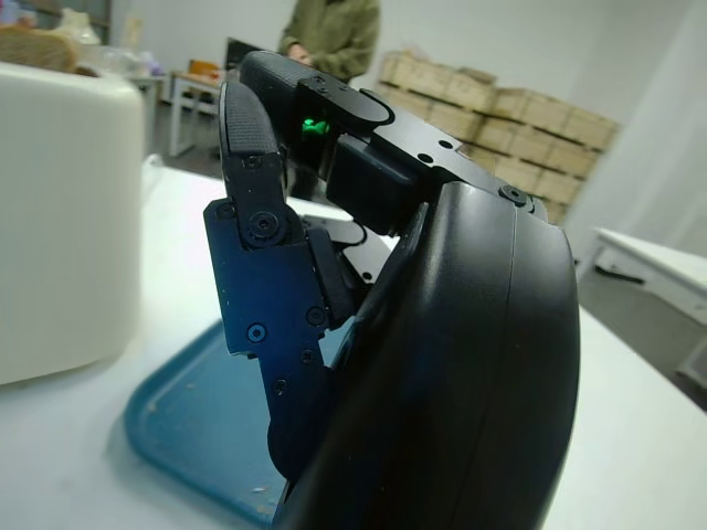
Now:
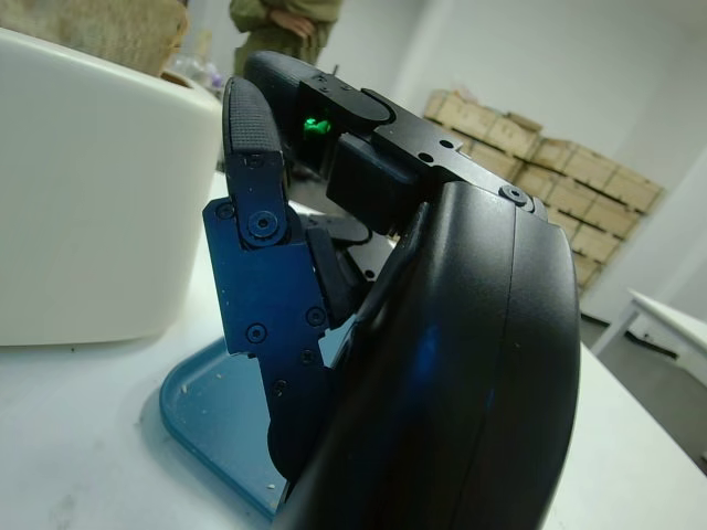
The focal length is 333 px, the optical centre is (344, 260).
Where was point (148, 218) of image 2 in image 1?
[71, 233]
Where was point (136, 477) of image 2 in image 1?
[111, 509]
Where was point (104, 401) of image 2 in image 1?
[65, 435]
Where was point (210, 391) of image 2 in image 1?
[181, 404]
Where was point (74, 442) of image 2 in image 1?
[39, 484]
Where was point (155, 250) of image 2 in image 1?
[88, 266]
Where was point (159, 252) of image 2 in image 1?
[94, 268]
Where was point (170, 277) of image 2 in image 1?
[114, 293]
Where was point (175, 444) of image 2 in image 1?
[149, 467]
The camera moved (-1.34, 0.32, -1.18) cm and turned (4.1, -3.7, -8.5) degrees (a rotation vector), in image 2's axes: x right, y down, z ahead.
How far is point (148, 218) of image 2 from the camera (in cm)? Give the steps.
Same point in image 1: (71, 233)
Lens distortion: small
Without the rotation = (71, 233) rotated by (-4.1, 3.7, 8.5) degrees = (112, 221)
Disparity in x = 112 − 148 = -36 px
Pixels from centre = 112 − 344 = -232 px
Depth = (focal length × move right − pixels from centre × move ahead) / disparity = (333 × (-1.34) − (-232) × (-1.18)) / (-36) = (-446.22 − 273.76) / (-36) = -719.98 / (-36) = 20.0 cm
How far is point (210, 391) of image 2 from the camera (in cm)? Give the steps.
Same point in image 1: (181, 404)
Lens distortion: small
Without the rotation = (181, 404) rotated by (-4.1, 3.7, 8.5) degrees = (181, 404)
Disparity in x = 181 − 210 = -29 px
Pixels from centre = 181 − 344 = -163 px
Depth = (focal length × move right − pixels from centre × move ahead) / disparity = (333 × (-1.34) − (-163) × (-1.18)) / (-29) = (-446.22 − 192.34) / (-29) = -638.56 / (-29) = 22.0 cm
